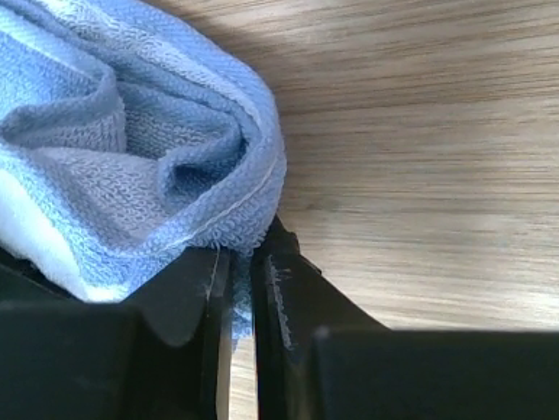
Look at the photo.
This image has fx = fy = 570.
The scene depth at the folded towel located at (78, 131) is 14.0 centimeters.
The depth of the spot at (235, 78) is 13.0 centimeters.
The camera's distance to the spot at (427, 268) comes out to 14.6 centimeters.
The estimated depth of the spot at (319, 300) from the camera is 9.1 centimeters.
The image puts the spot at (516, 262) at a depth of 13.4 centimeters.
